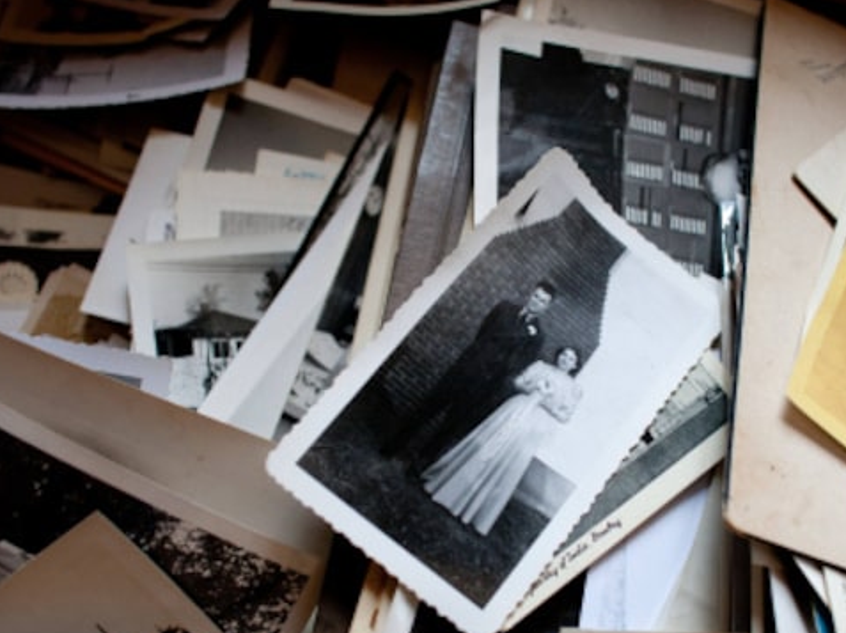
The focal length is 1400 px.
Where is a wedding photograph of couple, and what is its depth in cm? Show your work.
Pixel: (502, 396)
Opposite edges: (378, 552), (634, 233)
Apparent size = √((634 - 378)² + (552 - 233)²) = 409 px
Actual size ≈ 11.6 cm
Distance = focal length × actual size / apparent size = 1400 × 11.6 / 409 = 39.7 cm
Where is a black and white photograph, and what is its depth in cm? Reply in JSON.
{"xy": [36, 497], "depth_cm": 41.3}
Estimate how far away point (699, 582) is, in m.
0.407
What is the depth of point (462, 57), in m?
0.442
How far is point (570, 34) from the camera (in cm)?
44.5
